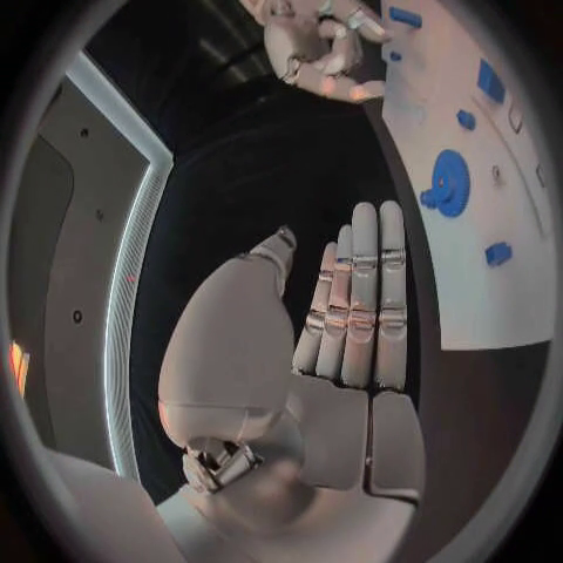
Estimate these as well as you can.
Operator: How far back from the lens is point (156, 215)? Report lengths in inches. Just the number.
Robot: 40.9
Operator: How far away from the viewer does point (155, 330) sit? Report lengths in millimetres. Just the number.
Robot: 720
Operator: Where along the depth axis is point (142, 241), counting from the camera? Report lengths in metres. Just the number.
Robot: 0.944
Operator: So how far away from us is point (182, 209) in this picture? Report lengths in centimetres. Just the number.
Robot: 91.3
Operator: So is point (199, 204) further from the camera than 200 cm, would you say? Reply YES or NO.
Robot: NO.
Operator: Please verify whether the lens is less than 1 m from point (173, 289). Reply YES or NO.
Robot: YES.
